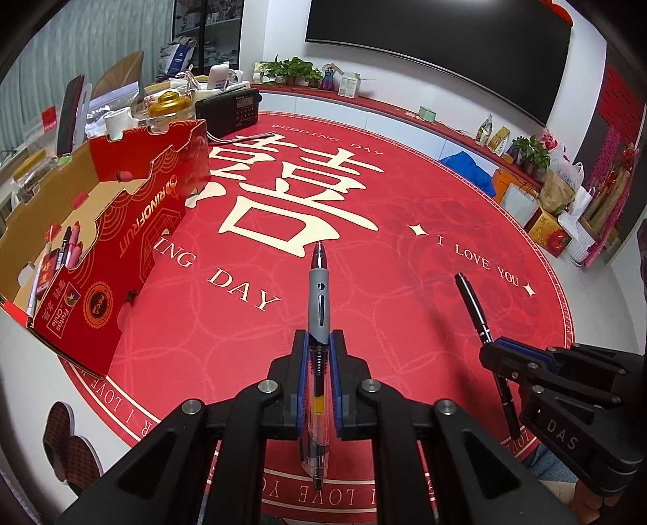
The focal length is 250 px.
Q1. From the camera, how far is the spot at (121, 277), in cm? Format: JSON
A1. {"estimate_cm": 15.5}

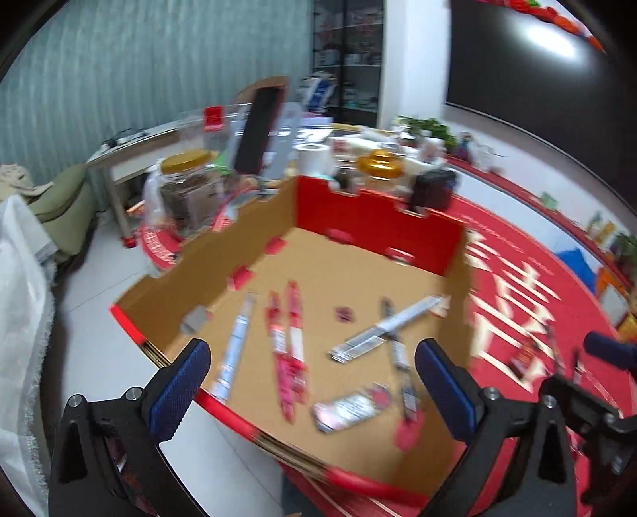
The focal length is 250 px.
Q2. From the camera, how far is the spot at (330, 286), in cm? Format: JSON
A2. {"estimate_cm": 28.4}

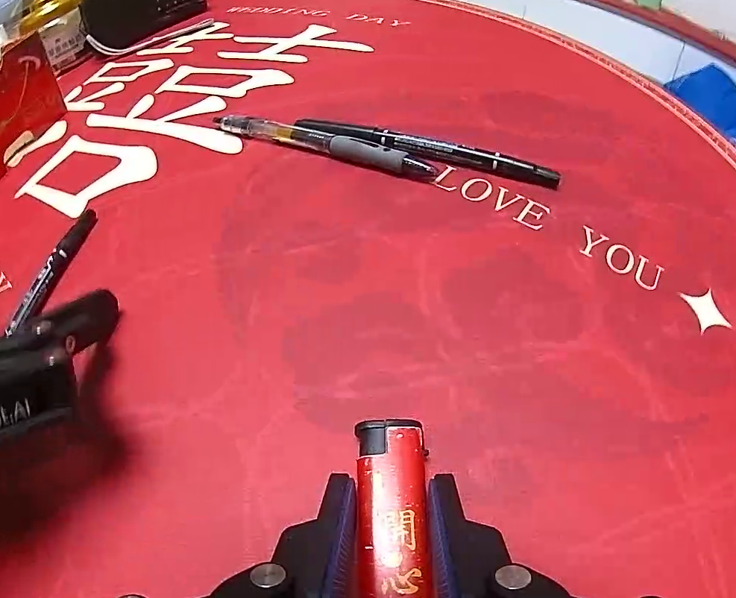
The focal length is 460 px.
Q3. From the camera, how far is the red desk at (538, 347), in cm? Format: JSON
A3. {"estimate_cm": 15.2}

